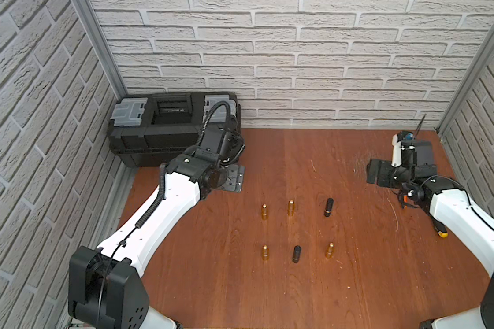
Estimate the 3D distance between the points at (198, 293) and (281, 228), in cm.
29.3
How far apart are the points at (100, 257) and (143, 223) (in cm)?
7.1
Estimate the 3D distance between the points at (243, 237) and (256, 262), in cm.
8.9
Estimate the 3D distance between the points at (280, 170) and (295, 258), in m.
0.321
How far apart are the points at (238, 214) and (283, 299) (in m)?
0.285
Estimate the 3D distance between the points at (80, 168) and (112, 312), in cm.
61.4
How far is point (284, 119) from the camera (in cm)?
123.5
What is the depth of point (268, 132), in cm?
124.3
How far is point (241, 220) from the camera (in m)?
0.983
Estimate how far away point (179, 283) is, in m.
0.864
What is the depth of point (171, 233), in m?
0.949
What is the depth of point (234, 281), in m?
0.858
